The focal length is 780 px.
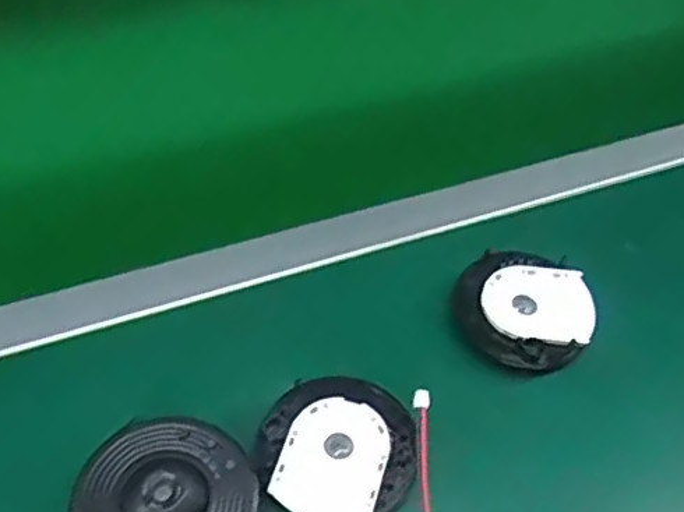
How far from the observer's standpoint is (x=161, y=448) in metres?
0.429

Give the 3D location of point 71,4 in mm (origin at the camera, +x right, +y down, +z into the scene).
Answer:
(-283, -261, 878)

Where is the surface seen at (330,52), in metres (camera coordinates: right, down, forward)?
(-0.011, -0.247, 1.000)

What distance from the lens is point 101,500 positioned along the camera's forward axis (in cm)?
40.8

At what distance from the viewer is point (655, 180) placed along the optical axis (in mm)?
664

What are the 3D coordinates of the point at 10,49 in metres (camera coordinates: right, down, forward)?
(-0.355, -0.217, 0.892)

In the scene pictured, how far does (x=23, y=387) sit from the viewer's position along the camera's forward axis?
1.629ft

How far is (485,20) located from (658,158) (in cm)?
38.9

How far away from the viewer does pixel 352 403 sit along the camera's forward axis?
0.472 metres

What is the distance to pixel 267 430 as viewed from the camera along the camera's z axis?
458mm

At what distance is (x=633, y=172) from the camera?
0.660 m

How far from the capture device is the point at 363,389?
0.477m

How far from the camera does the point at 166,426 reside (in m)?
0.438
